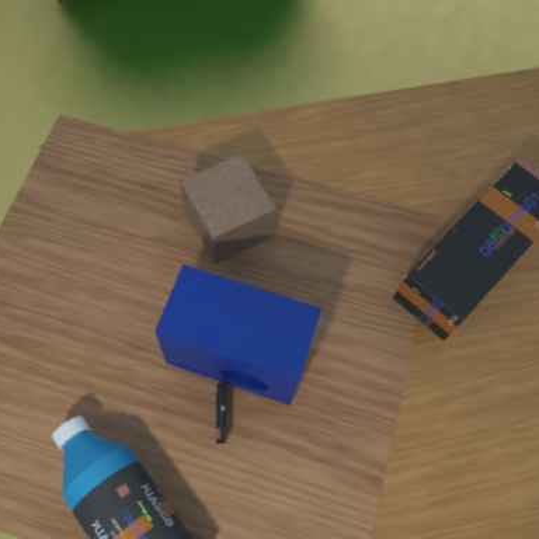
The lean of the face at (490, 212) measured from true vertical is 90 deg.
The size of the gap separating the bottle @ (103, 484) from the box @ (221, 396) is 6.4 cm.
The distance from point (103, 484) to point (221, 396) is 12.9 cm.
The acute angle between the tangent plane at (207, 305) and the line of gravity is 90 deg.
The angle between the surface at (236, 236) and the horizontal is 90 deg.
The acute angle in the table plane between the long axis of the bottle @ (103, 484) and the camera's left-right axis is 51 deg.
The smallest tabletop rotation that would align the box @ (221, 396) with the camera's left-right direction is 89 deg.
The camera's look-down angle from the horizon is 66 deg.
